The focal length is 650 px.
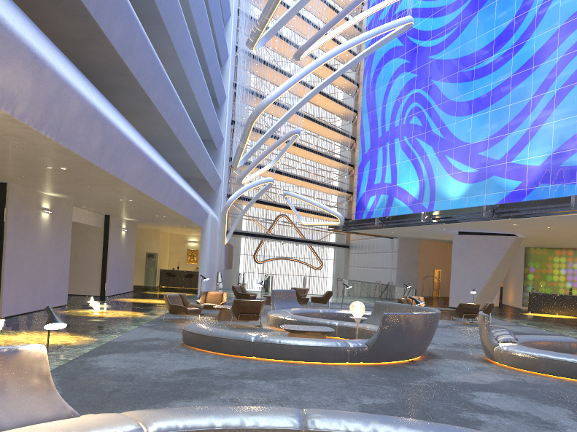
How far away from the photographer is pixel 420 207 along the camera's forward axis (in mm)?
34965

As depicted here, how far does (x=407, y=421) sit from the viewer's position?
5632 mm

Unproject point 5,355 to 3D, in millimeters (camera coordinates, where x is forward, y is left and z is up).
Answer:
(4997, 2205, -1091)

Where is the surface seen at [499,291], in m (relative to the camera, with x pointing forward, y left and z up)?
(39.03, -12.85, -4.58)

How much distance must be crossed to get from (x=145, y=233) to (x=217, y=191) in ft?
16.8

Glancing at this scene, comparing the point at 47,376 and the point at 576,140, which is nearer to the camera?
the point at 47,376

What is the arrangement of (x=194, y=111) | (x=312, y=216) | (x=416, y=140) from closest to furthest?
(x=194, y=111)
(x=416, y=140)
(x=312, y=216)

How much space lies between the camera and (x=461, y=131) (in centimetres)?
3198

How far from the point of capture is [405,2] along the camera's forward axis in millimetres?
38815

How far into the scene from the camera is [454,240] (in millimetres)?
34744

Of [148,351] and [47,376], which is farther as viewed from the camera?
[148,351]

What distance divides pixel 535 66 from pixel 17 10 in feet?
77.2

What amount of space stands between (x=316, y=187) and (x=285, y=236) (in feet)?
26.1

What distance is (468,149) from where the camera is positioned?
3123 cm

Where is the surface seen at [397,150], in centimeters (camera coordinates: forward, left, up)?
(3800, -638, 381)

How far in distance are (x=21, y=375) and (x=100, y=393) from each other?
3.13m

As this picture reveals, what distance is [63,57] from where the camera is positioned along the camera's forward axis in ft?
34.7

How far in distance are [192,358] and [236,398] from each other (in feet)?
11.2

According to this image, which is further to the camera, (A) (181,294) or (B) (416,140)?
(B) (416,140)

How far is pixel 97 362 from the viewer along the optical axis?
10.4 metres

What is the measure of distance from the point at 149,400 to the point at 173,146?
72.8 ft

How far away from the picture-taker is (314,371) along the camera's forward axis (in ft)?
34.9

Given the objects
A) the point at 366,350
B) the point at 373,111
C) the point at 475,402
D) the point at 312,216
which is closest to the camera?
the point at 475,402
